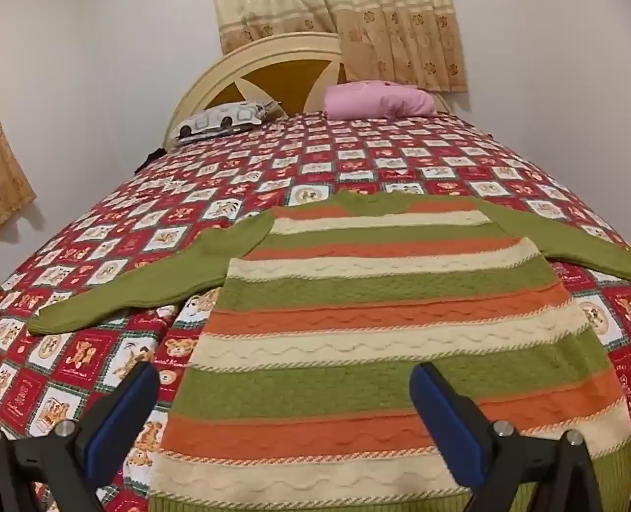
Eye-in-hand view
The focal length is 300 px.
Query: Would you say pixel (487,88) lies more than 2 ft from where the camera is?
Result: Yes
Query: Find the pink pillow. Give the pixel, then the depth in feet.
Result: (379,99), 4.1 ft
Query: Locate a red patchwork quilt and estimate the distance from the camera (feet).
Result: (241,180), 2.4 ft
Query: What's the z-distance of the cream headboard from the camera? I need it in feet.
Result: Around 5.1 ft.
